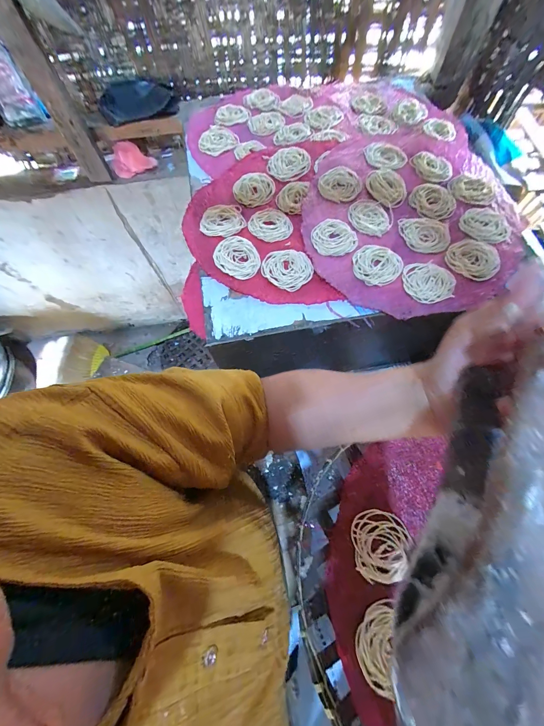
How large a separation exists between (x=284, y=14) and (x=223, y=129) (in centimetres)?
40.9

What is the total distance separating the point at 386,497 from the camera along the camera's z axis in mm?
340

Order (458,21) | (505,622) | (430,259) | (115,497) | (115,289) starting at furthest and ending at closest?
(115,289), (458,21), (430,259), (115,497), (505,622)

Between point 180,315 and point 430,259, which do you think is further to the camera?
point 180,315

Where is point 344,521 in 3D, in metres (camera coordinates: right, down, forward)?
(0.086, 0.188, 0.333)

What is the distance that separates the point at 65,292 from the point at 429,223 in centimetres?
137.2

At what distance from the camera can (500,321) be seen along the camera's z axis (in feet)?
0.504

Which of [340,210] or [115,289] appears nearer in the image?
[340,210]

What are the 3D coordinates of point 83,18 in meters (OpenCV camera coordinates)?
(-0.432, -0.787, 0.642)

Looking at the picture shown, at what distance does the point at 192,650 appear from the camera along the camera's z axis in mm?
187

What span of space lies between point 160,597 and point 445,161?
0.705 meters

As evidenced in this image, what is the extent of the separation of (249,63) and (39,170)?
69.3 centimetres

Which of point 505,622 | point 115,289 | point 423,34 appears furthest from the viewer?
point 115,289

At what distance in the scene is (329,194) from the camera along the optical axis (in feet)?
1.531

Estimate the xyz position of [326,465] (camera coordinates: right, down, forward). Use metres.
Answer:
(0.070, 0.131, 0.358)

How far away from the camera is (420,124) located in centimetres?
54.4

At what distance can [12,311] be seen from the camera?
125.6cm

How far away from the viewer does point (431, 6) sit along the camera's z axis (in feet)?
2.214

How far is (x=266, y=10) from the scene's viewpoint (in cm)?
66.2

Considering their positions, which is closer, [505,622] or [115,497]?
[505,622]

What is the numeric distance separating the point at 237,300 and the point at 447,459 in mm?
327

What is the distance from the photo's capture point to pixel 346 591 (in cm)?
30.8

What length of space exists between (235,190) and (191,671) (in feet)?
1.936
